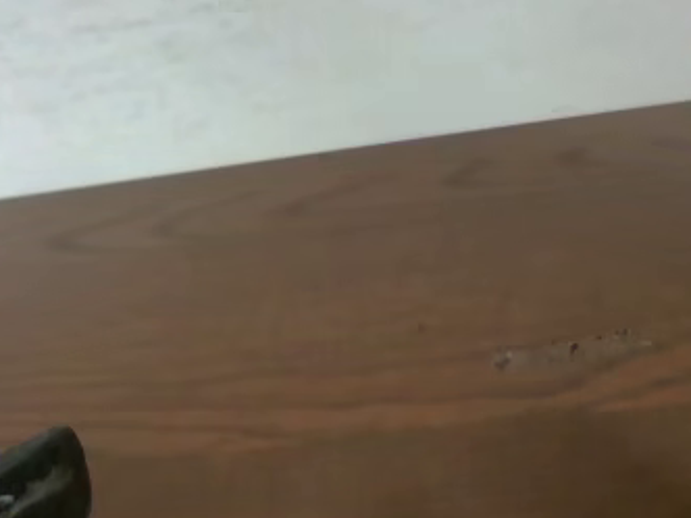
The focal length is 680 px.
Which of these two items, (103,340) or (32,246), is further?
(32,246)

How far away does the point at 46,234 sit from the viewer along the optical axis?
1.975ft

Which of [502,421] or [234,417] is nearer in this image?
[502,421]

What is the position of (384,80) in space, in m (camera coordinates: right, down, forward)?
(0.035, -0.157, 0.591)

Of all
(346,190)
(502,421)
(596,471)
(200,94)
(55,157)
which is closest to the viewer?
(596,471)

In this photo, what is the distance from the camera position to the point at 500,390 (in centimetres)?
33.3

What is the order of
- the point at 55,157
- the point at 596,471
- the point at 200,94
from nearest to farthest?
the point at 596,471 → the point at 200,94 → the point at 55,157

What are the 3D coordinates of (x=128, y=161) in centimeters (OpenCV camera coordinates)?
(-20.3, -9.3, 65.9)

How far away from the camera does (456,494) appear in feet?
0.947

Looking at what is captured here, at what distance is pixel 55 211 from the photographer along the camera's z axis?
25.33 inches

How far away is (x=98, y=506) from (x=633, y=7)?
52.3 cm

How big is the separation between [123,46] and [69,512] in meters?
0.573

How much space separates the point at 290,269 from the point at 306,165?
17.1 centimetres

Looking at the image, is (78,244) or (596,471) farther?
(78,244)

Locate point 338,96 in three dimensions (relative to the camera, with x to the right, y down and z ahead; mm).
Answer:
(-5, -145, 604)

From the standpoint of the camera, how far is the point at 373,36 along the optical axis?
572 millimetres

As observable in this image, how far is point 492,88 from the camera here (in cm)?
58.4

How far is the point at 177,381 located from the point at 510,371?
187 mm

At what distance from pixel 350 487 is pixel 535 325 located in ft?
0.448

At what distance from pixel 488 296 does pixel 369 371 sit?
0.088m

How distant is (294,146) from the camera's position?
0.635 metres

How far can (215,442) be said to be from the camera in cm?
34.8

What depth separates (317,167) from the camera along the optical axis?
0.608 m
